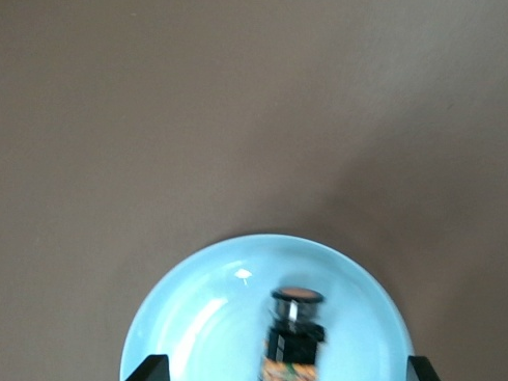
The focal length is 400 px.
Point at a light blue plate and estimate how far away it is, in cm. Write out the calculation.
Position in the image: (205, 316)
Edges: (123, 352), (410, 352)
Apparent size = 410 - 123 = 287 px
True size ~ 18.4 cm
Depth = focal length * true size / apparent size = 400 * 18.4 / 287 = 25.6 cm
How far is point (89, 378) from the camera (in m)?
0.267
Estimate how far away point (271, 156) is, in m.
0.276
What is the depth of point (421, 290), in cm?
28.2
